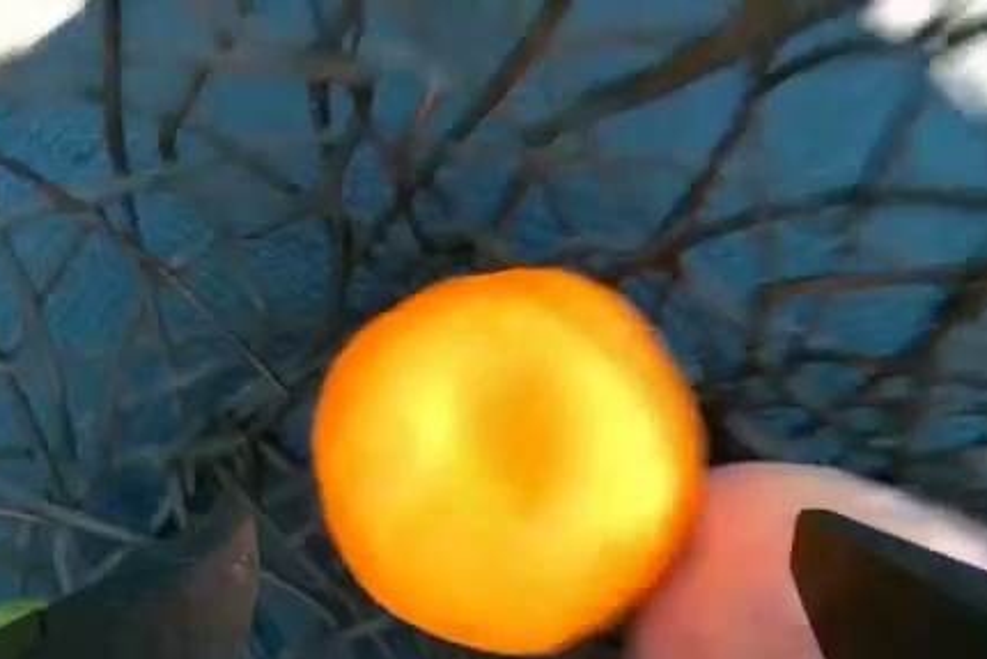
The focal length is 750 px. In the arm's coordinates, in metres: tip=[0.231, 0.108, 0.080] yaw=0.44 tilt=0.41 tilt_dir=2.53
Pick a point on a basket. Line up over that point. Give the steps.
Basket: at (226, 168)
Where the gripper would land: (578, 484)
Offset right in the image ~ -0.098 m
Offset up in the image ~ 0.087 m
Image right, in the arm's axes = (cos(yaw), sin(yaw)) = (cos(0.44), sin(0.44)) = (0.905, 0.426)
Image up, in the arm's axes = (-sin(yaw), cos(yaw)) = (-0.426, 0.905)
Move = offset right * image right + offset up * image up = -0.098 * (0.905, 0.426) + 0.087 * (-0.426, 0.905) = (-0.126, 0.037) m
Target = tip + move = (0.231, 0.108) + (-0.126, 0.037) = (0.105, 0.145) m
Distance to move = sqrt((-0.126)**2 + 0.037**2) = 0.131 m
Lined up to begin with (within 0.02 m)? 0.131 >= 0.02, so no
